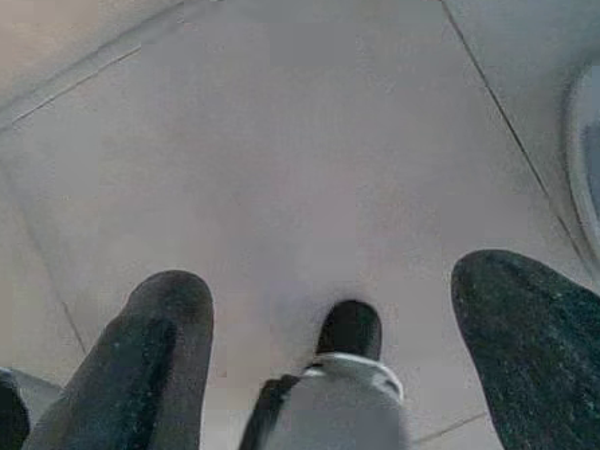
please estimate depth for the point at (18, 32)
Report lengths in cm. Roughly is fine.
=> 63 cm.
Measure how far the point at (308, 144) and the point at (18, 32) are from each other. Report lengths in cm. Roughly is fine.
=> 37 cm.
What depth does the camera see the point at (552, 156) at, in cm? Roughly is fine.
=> 60 cm.
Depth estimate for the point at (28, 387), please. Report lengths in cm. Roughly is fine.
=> 35 cm.
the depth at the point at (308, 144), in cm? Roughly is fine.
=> 64 cm.
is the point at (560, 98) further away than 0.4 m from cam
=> Yes.
